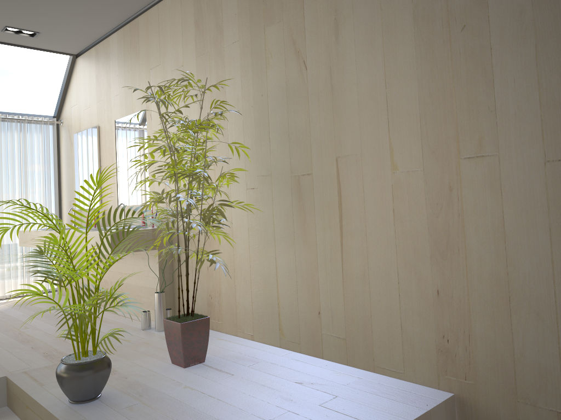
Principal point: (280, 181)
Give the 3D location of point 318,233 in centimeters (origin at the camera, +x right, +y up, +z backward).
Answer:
(22, -31, -286)

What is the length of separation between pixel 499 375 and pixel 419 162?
1005mm

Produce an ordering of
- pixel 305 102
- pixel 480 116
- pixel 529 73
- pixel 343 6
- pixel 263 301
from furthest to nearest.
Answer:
1. pixel 263 301
2. pixel 305 102
3. pixel 343 6
4. pixel 480 116
5. pixel 529 73

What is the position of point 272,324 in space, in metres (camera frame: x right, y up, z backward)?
(-0.06, -0.94, -3.16)

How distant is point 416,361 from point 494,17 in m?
1.65

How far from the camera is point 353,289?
8.76 feet

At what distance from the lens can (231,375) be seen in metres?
2.64

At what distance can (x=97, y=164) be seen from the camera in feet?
16.8

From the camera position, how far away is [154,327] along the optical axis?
3.82 metres

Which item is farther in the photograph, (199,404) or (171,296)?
(171,296)

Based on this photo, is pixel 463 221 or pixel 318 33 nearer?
pixel 463 221

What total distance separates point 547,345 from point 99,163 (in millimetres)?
4429

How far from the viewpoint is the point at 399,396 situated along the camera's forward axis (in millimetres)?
2239

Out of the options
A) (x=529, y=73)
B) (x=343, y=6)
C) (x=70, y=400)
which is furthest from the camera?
(x=343, y=6)

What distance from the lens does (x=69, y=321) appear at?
4.20 meters

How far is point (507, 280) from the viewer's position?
6.78ft

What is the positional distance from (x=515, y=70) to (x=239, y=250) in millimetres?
2101

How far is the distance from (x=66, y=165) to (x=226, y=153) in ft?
10.5

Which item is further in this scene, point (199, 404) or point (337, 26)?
point (337, 26)

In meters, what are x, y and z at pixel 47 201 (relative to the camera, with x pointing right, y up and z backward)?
(-2.79, -0.25, -5.79)

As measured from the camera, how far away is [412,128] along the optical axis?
2397 millimetres

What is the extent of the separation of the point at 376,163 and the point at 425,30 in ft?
2.29

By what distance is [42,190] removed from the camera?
227 inches
